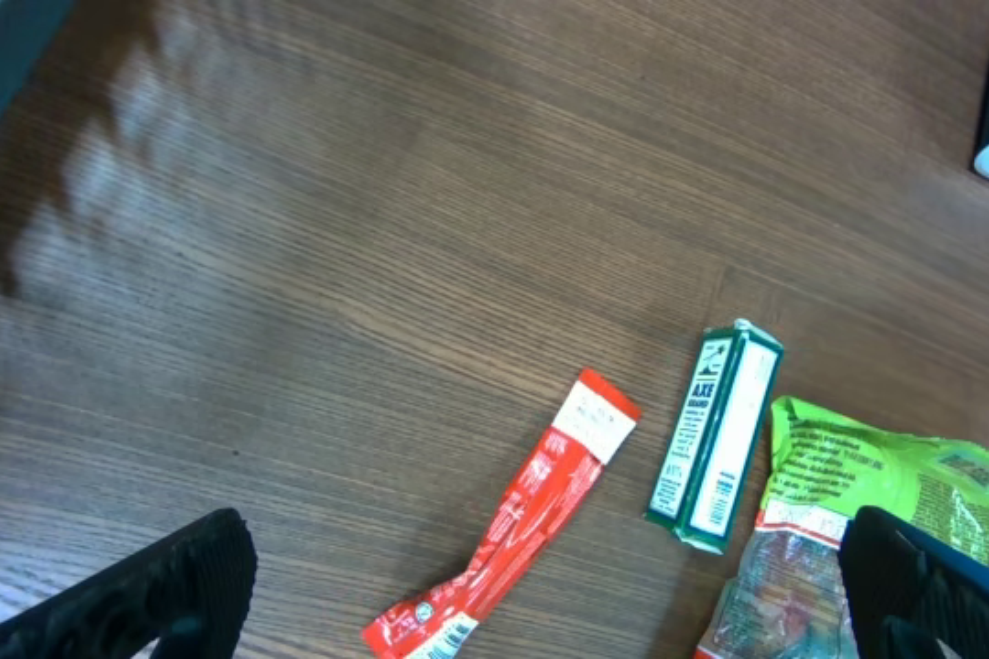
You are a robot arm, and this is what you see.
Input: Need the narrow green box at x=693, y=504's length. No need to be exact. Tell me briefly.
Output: Approximately 4 inches.
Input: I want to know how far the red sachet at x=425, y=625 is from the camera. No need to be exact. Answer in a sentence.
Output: That's 9 inches.
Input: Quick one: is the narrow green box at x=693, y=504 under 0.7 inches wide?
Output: No.
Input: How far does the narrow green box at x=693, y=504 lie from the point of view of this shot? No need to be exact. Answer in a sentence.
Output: It's 10 inches away.
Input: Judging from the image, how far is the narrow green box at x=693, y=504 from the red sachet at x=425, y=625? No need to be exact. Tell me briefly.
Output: roughly 5 inches
